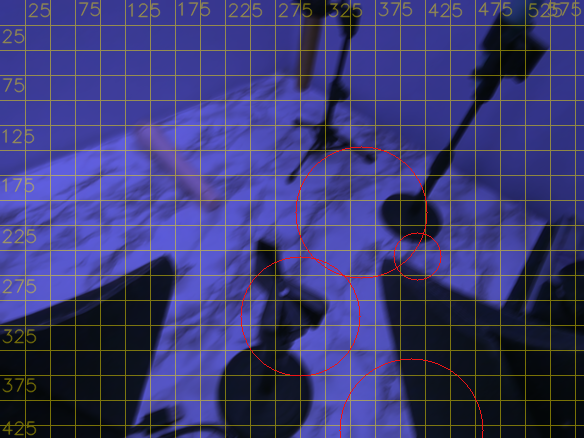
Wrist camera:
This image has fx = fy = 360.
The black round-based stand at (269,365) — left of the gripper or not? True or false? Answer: true
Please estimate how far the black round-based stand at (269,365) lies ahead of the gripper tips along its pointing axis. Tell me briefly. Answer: 1.1 in along the approach axis.
